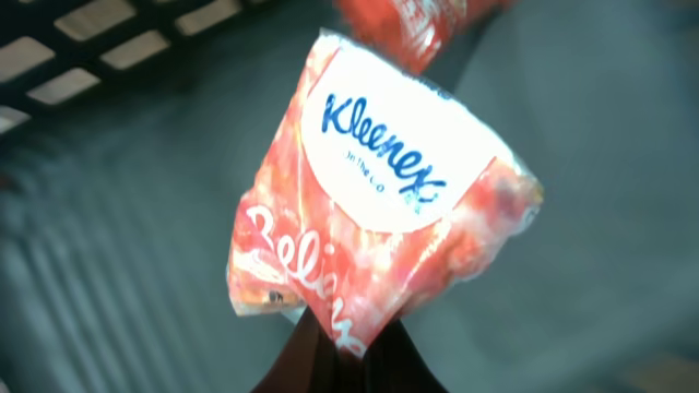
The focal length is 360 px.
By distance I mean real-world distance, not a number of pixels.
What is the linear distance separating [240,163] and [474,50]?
0.129 m

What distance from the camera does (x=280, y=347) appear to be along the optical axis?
0.567ft

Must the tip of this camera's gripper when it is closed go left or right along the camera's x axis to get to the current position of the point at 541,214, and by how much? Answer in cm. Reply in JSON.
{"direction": "right", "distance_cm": 9.4}

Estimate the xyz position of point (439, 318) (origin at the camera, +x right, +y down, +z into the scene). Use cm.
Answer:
(4.3, 5.9, 17.2)

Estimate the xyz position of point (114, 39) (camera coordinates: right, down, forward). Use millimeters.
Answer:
(-96, -64, 143)

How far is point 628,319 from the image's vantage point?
0.557 feet

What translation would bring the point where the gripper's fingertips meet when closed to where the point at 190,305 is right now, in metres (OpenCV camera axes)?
(-0.078, 0.020, 0.080)

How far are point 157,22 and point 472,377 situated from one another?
21.3 cm

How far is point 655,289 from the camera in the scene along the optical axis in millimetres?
170

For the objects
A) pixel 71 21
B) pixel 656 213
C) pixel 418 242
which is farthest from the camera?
pixel 656 213

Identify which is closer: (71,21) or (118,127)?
(71,21)

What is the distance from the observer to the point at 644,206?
171 mm

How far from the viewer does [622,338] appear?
0.169 meters

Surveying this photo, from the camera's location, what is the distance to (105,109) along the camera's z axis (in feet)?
0.561

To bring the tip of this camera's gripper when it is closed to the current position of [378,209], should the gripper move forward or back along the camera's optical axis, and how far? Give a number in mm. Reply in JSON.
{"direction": "back", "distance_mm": 20}

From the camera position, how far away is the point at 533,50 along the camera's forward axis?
6.87 inches

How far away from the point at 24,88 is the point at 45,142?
37 millimetres

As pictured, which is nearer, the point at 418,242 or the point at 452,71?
the point at 418,242

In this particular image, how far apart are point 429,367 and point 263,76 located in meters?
0.164

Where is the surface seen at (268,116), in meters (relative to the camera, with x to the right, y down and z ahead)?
(-0.041, -0.040, 0.177)

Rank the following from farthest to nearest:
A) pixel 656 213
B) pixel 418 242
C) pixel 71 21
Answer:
pixel 656 213 → pixel 71 21 → pixel 418 242

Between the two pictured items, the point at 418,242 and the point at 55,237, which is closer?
the point at 418,242

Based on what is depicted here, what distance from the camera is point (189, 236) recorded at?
0.176 metres

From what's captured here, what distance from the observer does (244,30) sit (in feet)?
0.549

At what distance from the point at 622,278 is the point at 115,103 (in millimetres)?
261

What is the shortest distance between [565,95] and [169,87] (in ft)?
0.638

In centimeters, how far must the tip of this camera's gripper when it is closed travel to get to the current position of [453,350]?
10.1
